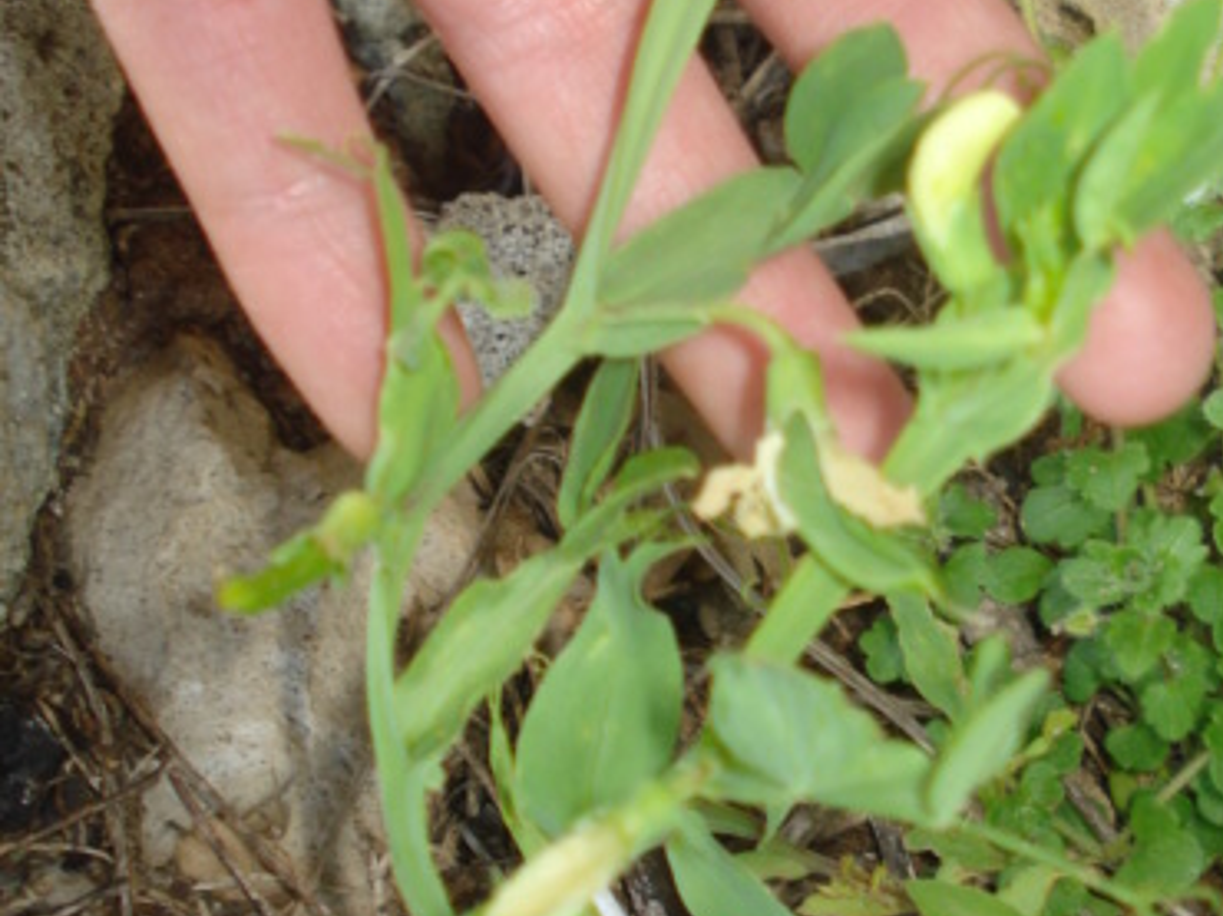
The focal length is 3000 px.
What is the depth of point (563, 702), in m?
0.265
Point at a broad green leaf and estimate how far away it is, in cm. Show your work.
Pixel: (603, 706)
Edge pixels: (553, 834), (652, 550)
Size in the image = sqrt((652 - 553)^2 + (834 - 550)^2) = 301 px
Actual size: about 2.7 cm
Depth = focal length * actual size / size in the image = 3000 * 2.7 / 301 = 26.9 cm
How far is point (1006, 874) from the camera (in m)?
0.314
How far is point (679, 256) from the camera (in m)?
0.273
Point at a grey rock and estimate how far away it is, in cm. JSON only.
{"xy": [239, 669], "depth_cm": 33.9}
